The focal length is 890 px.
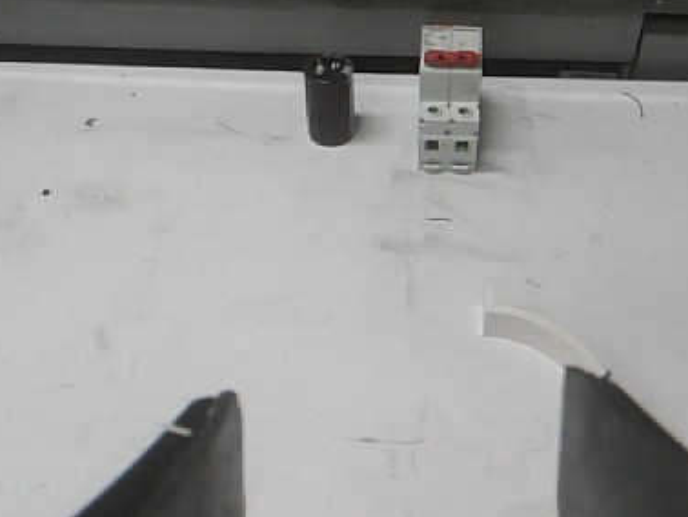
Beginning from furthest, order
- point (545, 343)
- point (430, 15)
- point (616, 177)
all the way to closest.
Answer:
point (430, 15)
point (616, 177)
point (545, 343)

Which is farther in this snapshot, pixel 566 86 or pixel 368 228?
pixel 566 86

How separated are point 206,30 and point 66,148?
0.121m

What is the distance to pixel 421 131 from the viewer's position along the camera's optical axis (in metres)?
0.508

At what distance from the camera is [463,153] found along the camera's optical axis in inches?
20.39

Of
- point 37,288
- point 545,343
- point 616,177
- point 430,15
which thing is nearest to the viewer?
point 545,343

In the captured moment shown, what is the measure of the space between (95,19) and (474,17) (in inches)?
9.86

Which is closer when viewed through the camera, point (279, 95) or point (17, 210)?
point (17, 210)

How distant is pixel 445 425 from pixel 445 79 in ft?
0.634

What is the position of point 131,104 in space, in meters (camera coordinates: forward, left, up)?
(0.589, 0.138, 0.100)

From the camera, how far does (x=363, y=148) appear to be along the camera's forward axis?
55.0cm

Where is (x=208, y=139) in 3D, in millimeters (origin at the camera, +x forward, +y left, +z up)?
(562, 85, 75)

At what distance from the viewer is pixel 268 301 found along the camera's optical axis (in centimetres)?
47.6

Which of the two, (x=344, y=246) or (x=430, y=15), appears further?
(x=430, y=15)

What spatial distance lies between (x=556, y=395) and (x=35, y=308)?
270mm

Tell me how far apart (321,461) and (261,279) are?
0.114 m

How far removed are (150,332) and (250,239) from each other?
0.253 ft

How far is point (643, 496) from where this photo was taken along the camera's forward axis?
0.084 metres

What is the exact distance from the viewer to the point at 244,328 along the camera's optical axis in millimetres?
465

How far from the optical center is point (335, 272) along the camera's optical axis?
48.6 centimetres

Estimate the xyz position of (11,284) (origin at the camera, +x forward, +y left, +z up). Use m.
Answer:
(0.493, 0.177, -0.014)

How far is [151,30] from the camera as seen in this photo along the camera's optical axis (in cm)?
60.2

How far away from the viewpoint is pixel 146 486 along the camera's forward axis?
91 mm
